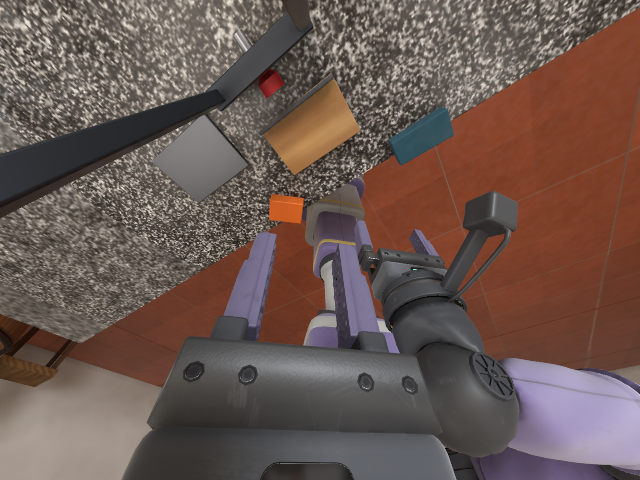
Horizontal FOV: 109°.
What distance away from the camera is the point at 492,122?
129.4cm

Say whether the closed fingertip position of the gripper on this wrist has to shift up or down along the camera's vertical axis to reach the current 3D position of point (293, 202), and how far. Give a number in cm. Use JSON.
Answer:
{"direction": "up", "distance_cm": 8.4}

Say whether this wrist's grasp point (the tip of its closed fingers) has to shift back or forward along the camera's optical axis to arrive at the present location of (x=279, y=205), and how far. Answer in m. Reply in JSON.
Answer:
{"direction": "forward", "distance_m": 0.346}

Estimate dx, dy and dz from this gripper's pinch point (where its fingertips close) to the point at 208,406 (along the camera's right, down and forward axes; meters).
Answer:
(-0.017, 0.032, -0.079)

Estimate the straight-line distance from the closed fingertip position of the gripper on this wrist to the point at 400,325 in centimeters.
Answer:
11.5

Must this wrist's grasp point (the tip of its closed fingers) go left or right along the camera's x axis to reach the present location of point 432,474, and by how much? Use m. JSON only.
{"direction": "right", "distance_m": 0.033}

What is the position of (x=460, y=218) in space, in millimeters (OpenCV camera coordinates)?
(1053, -161, 1701)

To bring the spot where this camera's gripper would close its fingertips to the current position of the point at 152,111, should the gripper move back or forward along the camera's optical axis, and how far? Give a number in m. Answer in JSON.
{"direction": "forward", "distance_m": 0.061}

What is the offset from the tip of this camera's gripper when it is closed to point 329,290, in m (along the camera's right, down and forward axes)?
(0.033, 0.126, 0.462)

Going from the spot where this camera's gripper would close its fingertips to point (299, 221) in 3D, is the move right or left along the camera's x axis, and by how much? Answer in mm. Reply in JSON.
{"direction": "left", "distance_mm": 37}

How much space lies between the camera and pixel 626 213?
5.591ft

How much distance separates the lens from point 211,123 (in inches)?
15.56

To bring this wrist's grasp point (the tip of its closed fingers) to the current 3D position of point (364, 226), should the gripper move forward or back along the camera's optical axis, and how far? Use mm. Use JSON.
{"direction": "forward", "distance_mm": 153}

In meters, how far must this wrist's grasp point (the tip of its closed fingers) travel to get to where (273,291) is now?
2.158

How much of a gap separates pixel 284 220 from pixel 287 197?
0.050m

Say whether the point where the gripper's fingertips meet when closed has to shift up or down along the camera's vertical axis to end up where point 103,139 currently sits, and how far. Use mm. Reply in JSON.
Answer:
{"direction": "up", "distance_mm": 69}

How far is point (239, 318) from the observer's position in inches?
3.02

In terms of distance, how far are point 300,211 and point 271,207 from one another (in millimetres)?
61

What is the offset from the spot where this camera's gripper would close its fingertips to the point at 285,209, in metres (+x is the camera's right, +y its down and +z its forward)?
(-0.065, -0.070, 0.352)

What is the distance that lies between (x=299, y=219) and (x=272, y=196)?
75 mm
